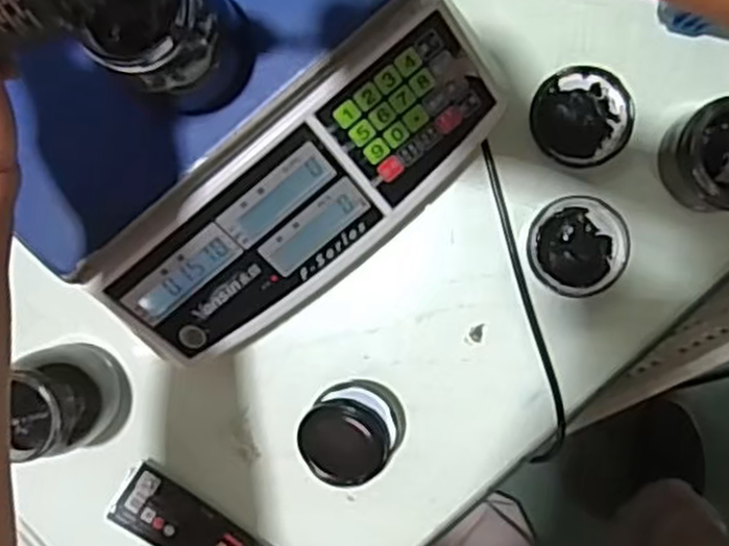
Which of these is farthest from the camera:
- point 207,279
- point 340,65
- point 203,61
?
point 207,279

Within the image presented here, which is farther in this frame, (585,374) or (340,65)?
(585,374)

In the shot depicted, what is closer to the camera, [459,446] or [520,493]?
[459,446]

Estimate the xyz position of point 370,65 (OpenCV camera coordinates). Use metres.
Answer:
(0.003, -0.115, 0.452)

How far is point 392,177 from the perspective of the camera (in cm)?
49.5

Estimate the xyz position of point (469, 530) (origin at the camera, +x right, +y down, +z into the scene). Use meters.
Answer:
(0.136, 0.333, 1.061)

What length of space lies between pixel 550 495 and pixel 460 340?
2.239 ft

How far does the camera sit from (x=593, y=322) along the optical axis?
21.55 inches

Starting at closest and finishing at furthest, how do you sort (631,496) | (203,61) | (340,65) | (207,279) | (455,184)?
(203,61) < (340,65) < (207,279) < (455,184) < (631,496)

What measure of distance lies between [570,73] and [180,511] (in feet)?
1.280

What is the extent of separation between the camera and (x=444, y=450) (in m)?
0.558

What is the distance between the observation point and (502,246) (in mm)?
540

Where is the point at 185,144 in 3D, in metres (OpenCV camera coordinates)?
(-0.096, -0.069, 0.439)

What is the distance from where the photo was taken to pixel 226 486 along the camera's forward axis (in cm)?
56.0

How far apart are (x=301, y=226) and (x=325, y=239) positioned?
19 millimetres

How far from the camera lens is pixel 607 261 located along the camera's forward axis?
534 millimetres

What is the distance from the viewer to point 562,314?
0.549 m

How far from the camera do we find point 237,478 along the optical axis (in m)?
0.560

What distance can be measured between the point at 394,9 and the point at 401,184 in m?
0.109

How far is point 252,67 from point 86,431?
0.852 feet

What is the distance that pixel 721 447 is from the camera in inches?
46.31

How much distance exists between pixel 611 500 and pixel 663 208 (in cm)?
70.0

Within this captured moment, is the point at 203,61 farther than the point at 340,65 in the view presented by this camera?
No
